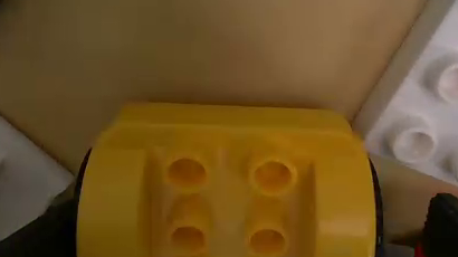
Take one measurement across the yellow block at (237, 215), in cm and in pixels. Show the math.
Real span ≈ 5.1 cm
Edge pixels: (77, 215), (375, 215)
Span in the image = 375 - 77 = 298 px
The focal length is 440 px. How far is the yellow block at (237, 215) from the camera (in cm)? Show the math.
Distance = focal length × real span / span in the image = 440 × 5.1 / 298 = 7.5 cm
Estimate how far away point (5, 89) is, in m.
0.10
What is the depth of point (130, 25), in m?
0.10
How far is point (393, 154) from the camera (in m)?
0.10
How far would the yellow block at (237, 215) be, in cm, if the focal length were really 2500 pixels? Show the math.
Distance = focal length × real span / span in the image = 2500 × 5.1 / 298 = 42.8 cm
